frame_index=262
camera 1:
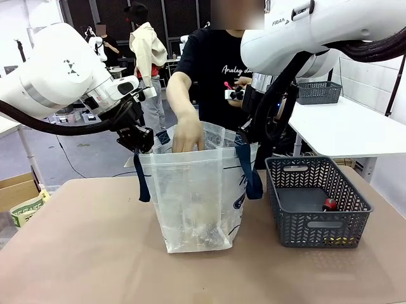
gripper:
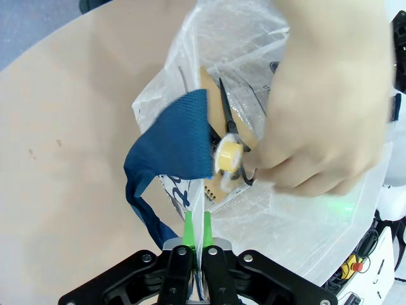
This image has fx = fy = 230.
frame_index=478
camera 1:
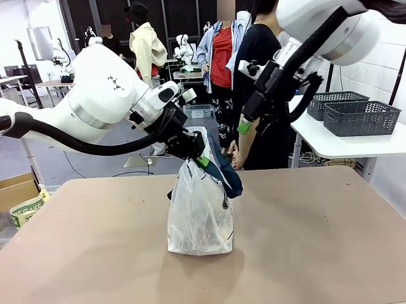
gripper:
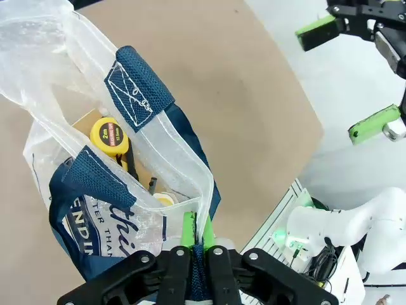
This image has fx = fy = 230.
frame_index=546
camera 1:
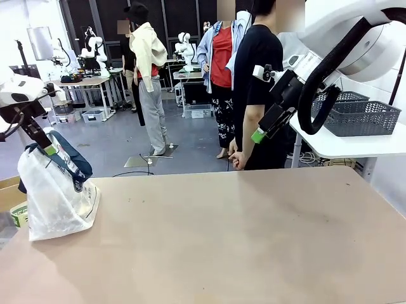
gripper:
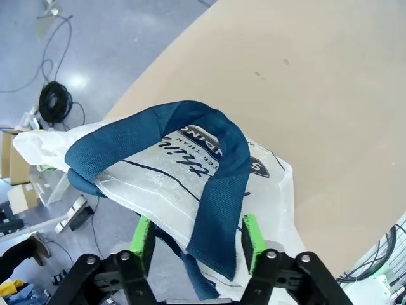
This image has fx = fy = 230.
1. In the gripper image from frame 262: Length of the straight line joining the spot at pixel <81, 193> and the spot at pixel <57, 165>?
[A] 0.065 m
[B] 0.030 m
[A] 0.065 m
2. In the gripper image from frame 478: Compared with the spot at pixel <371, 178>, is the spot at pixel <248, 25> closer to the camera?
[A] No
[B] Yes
[B] Yes
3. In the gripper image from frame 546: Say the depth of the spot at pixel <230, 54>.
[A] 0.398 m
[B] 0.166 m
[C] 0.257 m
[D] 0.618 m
[A] 0.398 m
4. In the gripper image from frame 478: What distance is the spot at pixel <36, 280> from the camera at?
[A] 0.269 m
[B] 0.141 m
[A] 0.269 m
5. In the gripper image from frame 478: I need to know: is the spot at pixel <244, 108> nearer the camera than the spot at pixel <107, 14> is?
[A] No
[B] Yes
[A] No
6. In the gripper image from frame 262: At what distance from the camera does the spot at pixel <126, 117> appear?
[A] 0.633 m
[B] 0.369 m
[B] 0.369 m
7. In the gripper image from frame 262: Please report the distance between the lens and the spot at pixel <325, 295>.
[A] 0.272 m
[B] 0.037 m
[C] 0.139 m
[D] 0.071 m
[D] 0.071 m
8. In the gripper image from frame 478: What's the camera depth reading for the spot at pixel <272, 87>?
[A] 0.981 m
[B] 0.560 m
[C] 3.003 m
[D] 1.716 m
[B] 0.560 m
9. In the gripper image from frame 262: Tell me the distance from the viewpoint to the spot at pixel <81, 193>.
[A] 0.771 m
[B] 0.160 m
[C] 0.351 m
[C] 0.351 m
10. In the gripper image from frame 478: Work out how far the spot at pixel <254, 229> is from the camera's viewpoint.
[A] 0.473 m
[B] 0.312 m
[A] 0.473 m
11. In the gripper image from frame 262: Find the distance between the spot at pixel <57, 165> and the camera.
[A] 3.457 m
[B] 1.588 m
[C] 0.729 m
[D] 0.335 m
[D] 0.335 m
